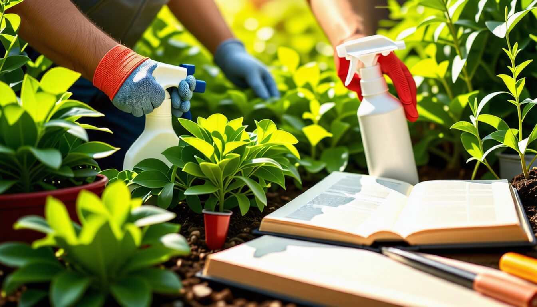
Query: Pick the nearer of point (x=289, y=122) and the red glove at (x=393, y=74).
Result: That would be the red glove at (x=393, y=74).
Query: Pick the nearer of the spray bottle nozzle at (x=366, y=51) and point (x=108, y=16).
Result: That would be the spray bottle nozzle at (x=366, y=51).
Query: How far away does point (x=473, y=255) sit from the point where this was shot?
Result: Depth: 81.8 cm.
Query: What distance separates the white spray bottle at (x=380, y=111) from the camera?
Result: The depth is 99.9 cm.
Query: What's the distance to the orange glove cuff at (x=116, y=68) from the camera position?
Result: The depth is 96.1 cm.
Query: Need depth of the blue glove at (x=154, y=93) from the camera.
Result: 93.7 cm from the camera.
